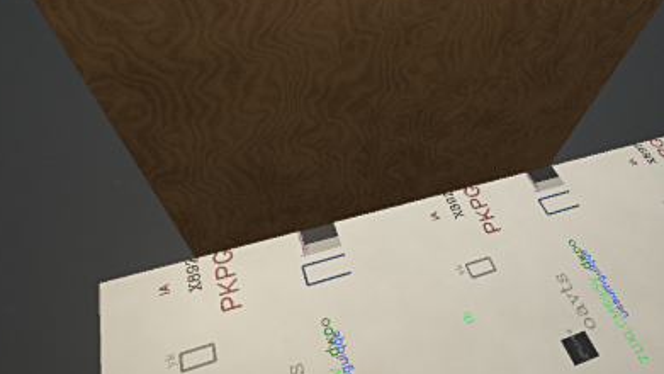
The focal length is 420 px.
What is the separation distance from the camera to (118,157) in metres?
1.363

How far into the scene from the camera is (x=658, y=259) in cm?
46.1

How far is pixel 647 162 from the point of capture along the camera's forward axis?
544 mm

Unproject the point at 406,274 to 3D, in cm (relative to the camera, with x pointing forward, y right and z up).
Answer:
(45.7, 8.6, -9.7)

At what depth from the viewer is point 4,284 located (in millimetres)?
1137

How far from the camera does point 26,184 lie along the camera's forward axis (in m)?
1.308

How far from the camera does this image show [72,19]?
1.804ft

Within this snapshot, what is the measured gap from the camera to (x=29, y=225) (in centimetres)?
123.2

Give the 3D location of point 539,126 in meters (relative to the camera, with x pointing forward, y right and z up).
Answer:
(1.022, 0.532, 0.152)

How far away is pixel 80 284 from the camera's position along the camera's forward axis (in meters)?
1.132

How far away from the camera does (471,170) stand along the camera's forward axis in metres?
1.105
